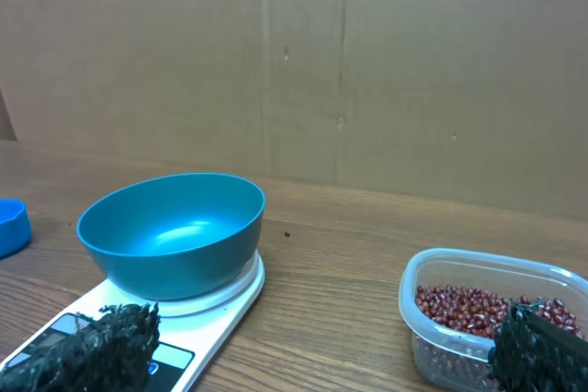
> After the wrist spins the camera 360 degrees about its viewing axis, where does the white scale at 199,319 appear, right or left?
left
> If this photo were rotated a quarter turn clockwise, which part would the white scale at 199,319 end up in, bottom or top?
top
